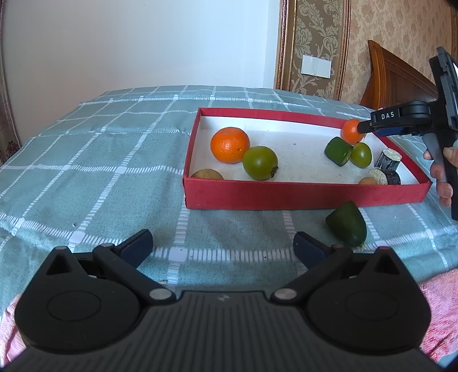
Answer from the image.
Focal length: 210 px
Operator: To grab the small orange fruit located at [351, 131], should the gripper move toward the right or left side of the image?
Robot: right
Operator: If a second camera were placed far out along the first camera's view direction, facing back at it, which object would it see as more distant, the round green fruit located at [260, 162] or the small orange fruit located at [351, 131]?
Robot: the round green fruit
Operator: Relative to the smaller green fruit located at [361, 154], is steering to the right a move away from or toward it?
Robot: toward
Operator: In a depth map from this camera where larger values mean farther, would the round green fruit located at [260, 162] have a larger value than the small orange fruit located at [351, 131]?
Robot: no
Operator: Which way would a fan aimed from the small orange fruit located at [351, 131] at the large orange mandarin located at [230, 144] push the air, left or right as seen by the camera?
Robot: left
